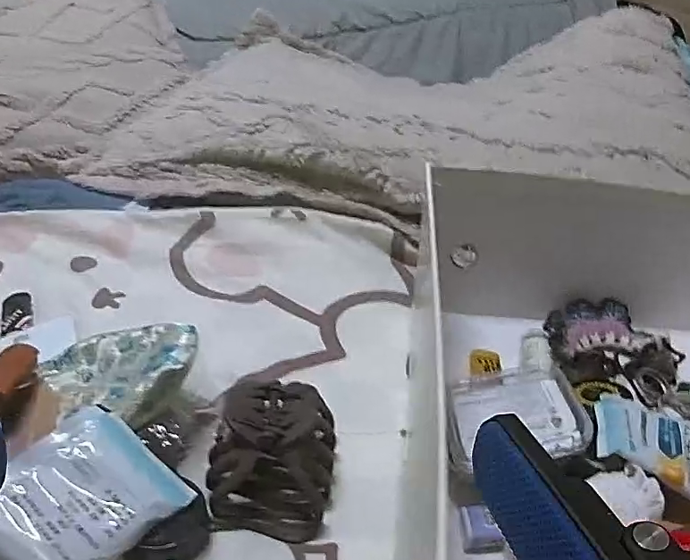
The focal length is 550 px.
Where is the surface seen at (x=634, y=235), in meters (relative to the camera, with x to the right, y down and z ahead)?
(0.215, -0.030, 0.367)

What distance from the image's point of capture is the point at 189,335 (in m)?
0.289

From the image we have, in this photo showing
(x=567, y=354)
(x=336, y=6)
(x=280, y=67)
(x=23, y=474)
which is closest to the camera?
(x=23, y=474)

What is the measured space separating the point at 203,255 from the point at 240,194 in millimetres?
89

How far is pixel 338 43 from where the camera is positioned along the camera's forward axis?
80.7cm

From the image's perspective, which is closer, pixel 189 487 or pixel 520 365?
pixel 189 487

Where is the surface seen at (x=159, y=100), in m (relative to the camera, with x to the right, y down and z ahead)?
(-0.237, -0.236, 0.664)

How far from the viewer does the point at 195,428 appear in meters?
0.284

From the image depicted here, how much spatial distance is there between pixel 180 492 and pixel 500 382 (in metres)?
0.185

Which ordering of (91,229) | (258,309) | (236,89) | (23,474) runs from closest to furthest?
(23,474)
(258,309)
(91,229)
(236,89)

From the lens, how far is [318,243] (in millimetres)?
450

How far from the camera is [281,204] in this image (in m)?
0.489

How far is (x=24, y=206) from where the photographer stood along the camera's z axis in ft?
1.650

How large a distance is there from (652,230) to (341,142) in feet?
0.928

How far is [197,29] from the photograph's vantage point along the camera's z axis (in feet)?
2.581

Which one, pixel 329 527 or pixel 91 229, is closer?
pixel 329 527

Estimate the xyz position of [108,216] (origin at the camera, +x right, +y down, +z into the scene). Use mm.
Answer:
(-212, -57, 464)

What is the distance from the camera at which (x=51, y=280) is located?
0.408m

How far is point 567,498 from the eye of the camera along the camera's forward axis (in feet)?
0.272

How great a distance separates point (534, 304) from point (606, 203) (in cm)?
9.4

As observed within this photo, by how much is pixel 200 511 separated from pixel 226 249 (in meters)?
0.246

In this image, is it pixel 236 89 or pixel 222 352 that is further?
pixel 236 89

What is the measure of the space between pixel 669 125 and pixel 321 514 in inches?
17.67
